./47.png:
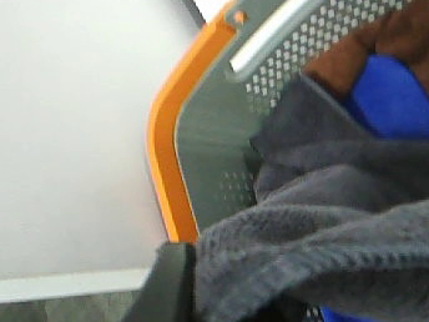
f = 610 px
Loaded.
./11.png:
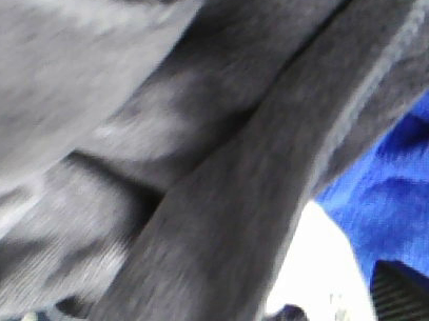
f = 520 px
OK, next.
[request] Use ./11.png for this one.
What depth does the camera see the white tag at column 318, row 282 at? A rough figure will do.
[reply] It's 114 millimetres away.
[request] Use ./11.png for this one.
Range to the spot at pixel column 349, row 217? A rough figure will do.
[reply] Close to 167 millimetres.
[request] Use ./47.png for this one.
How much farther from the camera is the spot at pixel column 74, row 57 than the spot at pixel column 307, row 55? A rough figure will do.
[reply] That's about 109 millimetres.
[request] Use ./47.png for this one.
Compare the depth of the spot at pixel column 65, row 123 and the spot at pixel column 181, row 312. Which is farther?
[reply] Farther: the spot at pixel column 65, row 123
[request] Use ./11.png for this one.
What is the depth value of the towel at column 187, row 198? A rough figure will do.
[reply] 143 millimetres or so.
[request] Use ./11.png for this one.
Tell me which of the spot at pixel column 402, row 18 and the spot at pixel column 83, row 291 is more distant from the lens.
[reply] That would be the spot at pixel column 83, row 291.
